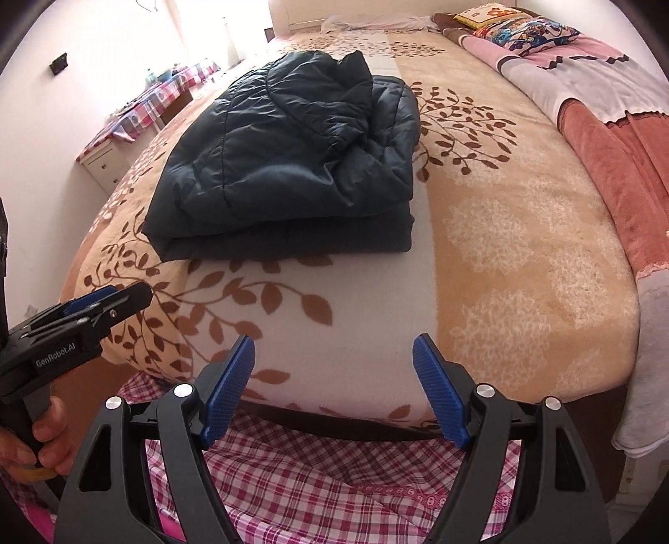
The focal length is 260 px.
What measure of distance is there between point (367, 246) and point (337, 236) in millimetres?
28

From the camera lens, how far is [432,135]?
0.321 metres

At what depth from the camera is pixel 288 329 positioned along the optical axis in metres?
0.217

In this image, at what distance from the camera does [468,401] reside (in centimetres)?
6.9

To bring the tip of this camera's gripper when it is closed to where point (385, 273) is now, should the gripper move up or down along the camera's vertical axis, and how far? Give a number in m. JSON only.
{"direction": "up", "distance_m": 0.038}

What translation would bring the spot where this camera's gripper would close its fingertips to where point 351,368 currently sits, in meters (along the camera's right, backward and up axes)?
(0.014, -0.066, -0.037)

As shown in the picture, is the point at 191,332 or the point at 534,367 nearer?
the point at 534,367

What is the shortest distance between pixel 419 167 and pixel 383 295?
17.8cm

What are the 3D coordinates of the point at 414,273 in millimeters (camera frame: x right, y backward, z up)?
(72, -223, 2)

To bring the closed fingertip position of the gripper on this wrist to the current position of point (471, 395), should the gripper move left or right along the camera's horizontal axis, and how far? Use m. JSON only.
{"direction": "right", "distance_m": 0.044}

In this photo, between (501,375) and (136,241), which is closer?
(501,375)

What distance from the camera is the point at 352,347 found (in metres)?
0.202

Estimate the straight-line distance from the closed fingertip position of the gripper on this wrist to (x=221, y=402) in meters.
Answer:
0.067

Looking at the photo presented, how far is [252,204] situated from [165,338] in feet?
0.598

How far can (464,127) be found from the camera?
12.95 inches

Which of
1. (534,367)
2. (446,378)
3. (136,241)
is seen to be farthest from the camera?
(136,241)

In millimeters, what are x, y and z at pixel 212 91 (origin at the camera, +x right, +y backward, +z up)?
(-422, -662, 644)

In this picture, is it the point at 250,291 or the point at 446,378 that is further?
the point at 250,291

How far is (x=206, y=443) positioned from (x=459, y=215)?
280mm

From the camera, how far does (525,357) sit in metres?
0.169

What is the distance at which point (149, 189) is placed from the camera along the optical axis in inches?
15.35

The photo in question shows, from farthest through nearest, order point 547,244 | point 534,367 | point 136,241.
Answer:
1. point 136,241
2. point 547,244
3. point 534,367

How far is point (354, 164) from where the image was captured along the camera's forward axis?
0.555ft

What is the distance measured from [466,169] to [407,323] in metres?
0.219

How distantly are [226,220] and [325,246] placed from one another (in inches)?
3.51

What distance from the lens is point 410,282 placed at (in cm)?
22.0

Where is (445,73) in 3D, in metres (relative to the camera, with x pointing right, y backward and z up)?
(0.287, -0.467, 0.518)
